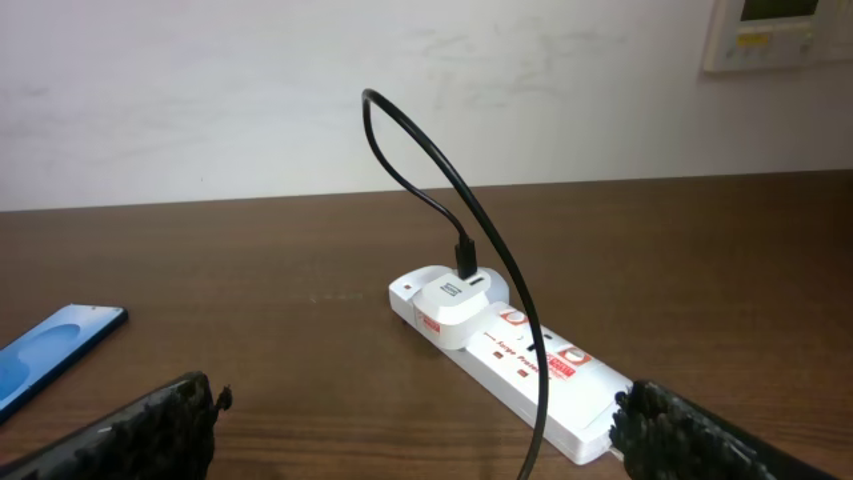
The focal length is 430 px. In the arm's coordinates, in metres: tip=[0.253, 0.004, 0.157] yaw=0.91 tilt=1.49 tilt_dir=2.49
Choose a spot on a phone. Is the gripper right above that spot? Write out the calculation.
Phone: at (36, 358)
Spot straight below the gripper: below the picture
Offset right in the picture ≈ -0.335 m
Offset up in the picture ≈ 0.195 m
Picture right, in the arm's axes = (cos(yaw), sin(yaw)) = (cos(0.91), sin(0.91)) = (0.614, 0.790)
Picture up, in the arm's axes = (-sin(yaw), cos(yaw)) = (-0.790, 0.614)
Move = offset right × picture right + offset up × picture up = -0.335 × (0.614, 0.790) + 0.195 × (-0.790, 0.614) = (-0.360, -0.145) m
New position = tip + move = (0.253, 0.004) + (-0.360, -0.145) = (-0.107, -0.141) m
Distance to move = √((-0.360)² + (-0.145)²) = 0.388 m
Lined up (within 0.02 m)? 0.388 ≥ 0.02, so no
